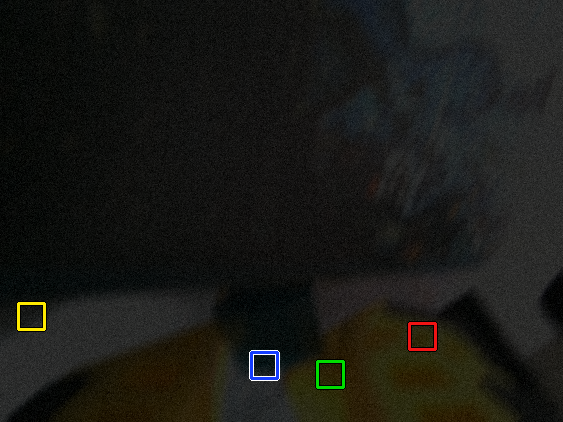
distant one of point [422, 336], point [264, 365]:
Point [422, 336].
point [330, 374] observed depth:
9.3 cm.
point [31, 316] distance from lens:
9.2 cm.
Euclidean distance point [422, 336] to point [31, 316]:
12.0 cm.
